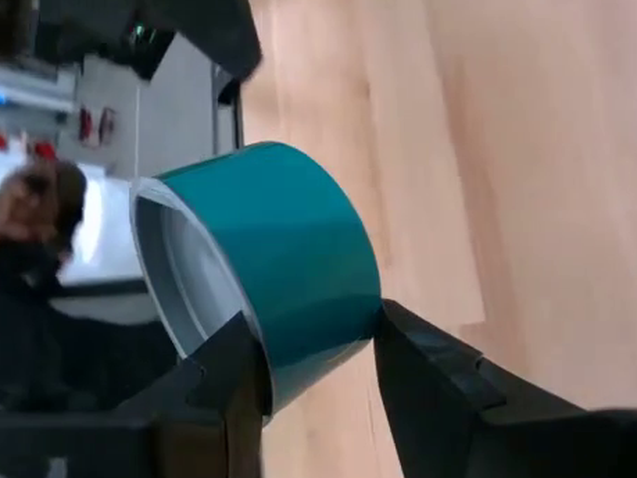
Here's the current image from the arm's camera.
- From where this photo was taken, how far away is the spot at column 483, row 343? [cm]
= 19.3
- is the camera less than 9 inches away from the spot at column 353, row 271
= yes
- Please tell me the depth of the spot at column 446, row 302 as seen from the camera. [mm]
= 210
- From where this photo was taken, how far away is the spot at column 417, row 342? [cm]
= 8.2
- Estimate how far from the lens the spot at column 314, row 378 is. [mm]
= 101
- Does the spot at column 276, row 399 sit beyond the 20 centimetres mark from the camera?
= no
